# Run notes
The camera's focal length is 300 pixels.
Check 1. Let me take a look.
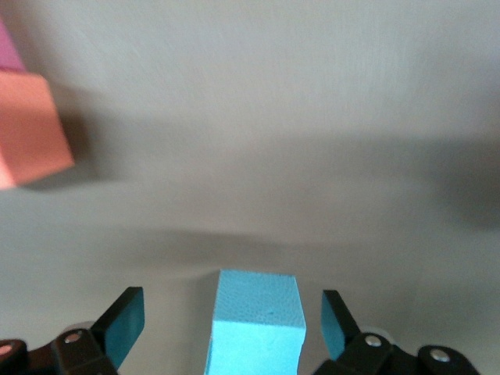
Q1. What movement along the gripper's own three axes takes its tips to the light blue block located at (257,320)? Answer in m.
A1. right: 0.013, down: 0.022, forward: 0.025

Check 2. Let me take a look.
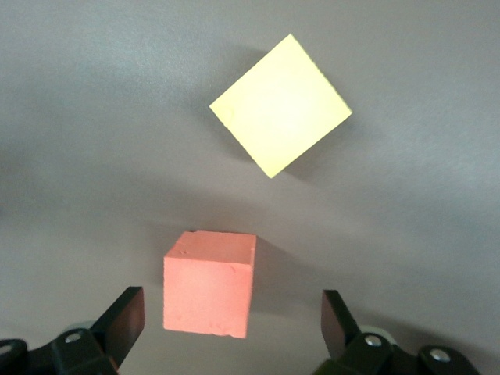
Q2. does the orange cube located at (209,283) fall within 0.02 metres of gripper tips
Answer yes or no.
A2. no

